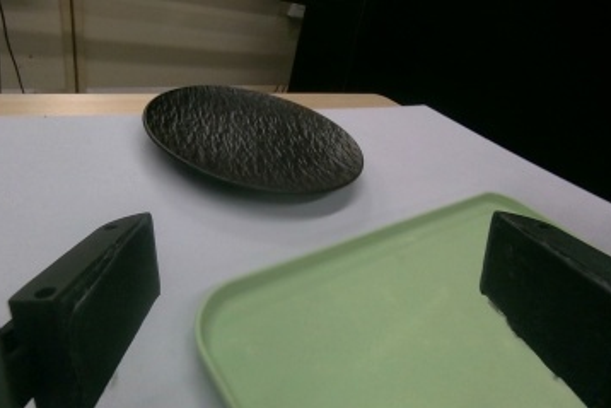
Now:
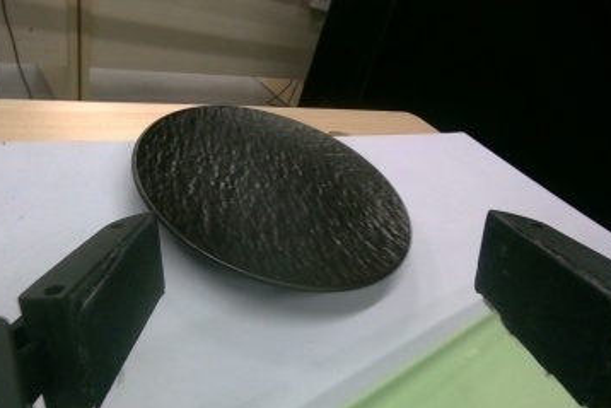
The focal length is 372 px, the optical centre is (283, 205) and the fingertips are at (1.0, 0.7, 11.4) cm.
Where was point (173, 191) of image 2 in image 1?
[176, 140]
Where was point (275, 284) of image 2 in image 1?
[257, 193]
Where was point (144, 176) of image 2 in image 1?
[153, 129]
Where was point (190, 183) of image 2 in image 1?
[188, 136]
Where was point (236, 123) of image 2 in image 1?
[221, 98]
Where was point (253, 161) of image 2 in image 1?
[236, 124]
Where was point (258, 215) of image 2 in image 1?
[242, 157]
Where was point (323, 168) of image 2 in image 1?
[294, 127]
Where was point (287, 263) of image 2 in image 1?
[264, 182]
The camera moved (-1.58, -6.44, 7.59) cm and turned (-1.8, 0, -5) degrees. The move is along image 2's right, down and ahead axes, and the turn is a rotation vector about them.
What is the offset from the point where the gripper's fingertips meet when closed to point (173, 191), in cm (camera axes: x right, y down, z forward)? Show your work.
Match in image 1: (176, 140)
Lens distortion: small
With the camera's turn undone = (176, 140) rotated by (1.8, 0, 5) degrees = (182, 119)
Parallax in y = 119 - 191 = -72 px
Pixels from centre = 119 - 205 = -86 px
Depth = (focal length × move down - pixels from centre × move ahead) / parallax = (372 × (-6.44) - (-86) × 7.59) / (-72) = (-2395.68 - (-652.74)) / (-72) = -1742.94 / (-72) = 24.2 cm
Right of the camera = (x - centre x) × depth / focal length = (173 - 283) × 24.2 / 372 = -7.2 cm
Down from the camera = (y - centre y) × depth / focal length = (191 - 205) × 24.2 / 372 = -0.9 cm
Offset = (right, down, depth) - fingertips = (-7.2, -0.9, 24.2) - (1.0, 0.7, 11.4) = (-8.2, -1.6, 12.8) cm
Would the fingertips close on that exact spot? no
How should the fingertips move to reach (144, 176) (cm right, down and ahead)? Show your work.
Match in image 1: (153, 129)
Lens distortion: small
With the camera's turn undone = (153, 129) rotated by (1.8, 0, 5) degrees = (160, 106)
Parallax in y = 106 - 176 = -70 px
Pixels from centre = 106 - 205 = -99 px
Depth = (focal length × move down - pixels from centre × move ahead) / parallax = (372 × (-6.44) - (-99) × 7.59) / (-70) = (-2395.68 - (-751.41)) / (-70) = -1644.27 / (-70) = 23.5 cm
Right of the camera = (x - centre x) × depth / focal length = (144 - 283) × 23.5 / 372 = -8.8 cm
Down from the camera = (y - centre y) × depth / focal length = (176 - 205) × 23.5 / 372 = -1.8 cm
Offset = (right, down, depth) - fingertips = (-8.8, -1.8, 23.5) - (1.0, 0.7, 11.4) = (-9.8, -2.5, 12.1) cm
Would the fingertips close on that exact spot? no
